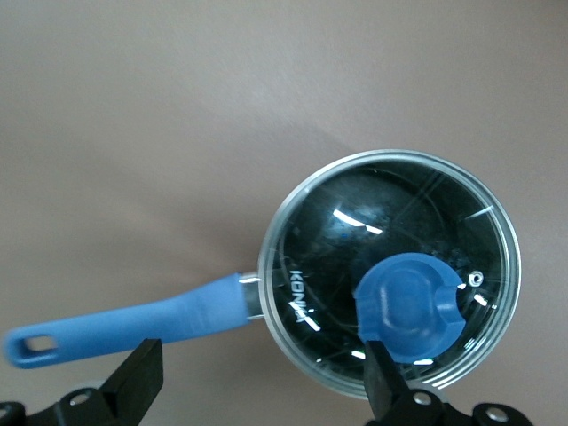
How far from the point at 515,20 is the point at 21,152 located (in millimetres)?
445

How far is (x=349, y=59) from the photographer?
0.29 m

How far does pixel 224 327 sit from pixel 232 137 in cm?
16.1

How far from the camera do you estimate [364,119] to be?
298 millimetres

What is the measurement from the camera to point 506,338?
0.32 meters

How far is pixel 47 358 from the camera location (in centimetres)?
23.2

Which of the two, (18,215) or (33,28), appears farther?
(18,215)

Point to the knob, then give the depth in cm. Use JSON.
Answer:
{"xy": [409, 305], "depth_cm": 19.0}

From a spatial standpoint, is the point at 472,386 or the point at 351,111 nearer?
the point at 351,111

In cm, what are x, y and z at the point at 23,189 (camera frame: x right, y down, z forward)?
(-24.7, -2.6, 31.9)

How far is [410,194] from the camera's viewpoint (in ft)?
0.82

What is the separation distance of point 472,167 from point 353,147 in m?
0.11

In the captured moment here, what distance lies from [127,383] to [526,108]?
0.35m

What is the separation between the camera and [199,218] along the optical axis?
317 mm

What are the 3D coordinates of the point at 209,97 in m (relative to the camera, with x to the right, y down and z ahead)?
(-0.067, -0.105, 0.300)

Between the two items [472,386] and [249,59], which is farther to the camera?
[472,386]

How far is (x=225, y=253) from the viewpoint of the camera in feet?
1.05

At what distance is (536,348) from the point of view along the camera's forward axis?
323 millimetres
